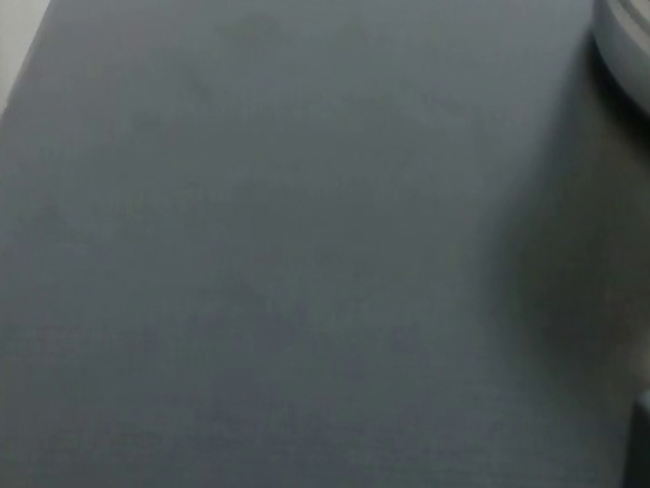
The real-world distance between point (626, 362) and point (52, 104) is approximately 210 millimetres.
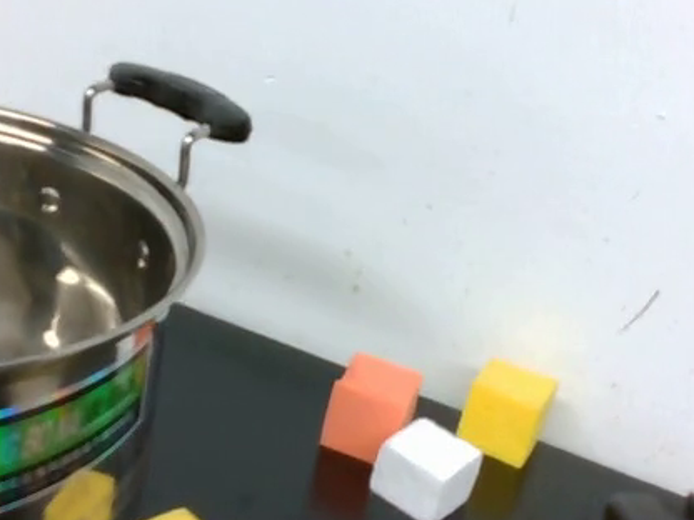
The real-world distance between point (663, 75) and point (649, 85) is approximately 7 millimetres.
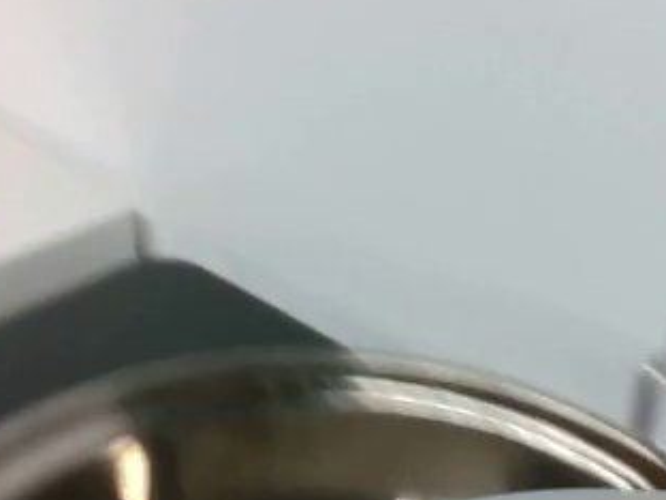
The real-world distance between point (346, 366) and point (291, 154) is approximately 226 millimetres.
